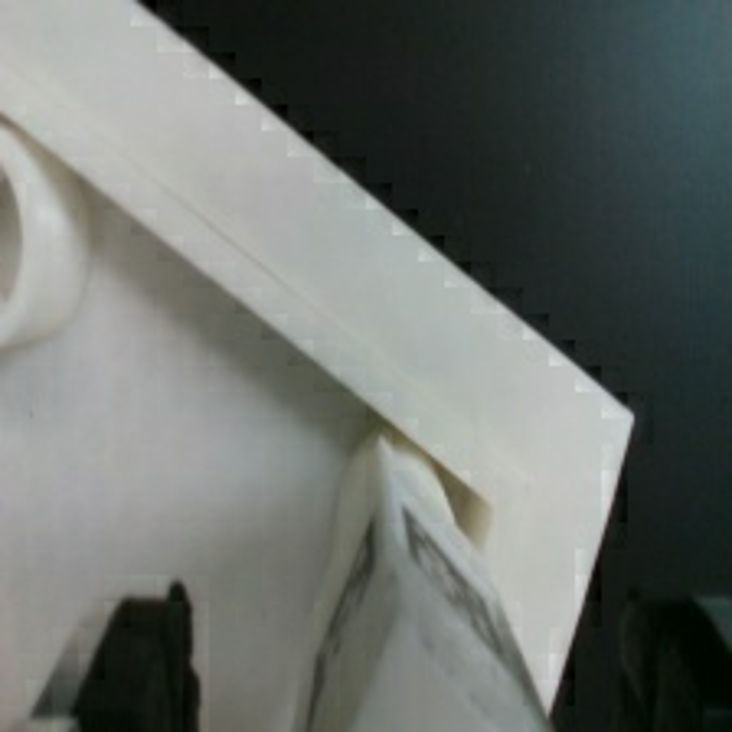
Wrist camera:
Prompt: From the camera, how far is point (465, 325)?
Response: The photo places point (465, 325) at a depth of 0.127 metres.

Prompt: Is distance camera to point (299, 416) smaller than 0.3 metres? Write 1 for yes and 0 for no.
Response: 1

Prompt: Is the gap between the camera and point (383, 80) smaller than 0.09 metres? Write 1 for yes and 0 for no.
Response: 0

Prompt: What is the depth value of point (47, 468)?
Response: Measured from the camera, point (47, 468) is 0.155 metres away.

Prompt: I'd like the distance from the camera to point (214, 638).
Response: Point (214, 638) sits 0.159 metres from the camera.

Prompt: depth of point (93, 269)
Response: Point (93, 269) is at a depth of 0.151 metres.

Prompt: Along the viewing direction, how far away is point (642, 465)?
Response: The photo places point (642, 465) at a depth of 0.159 metres.

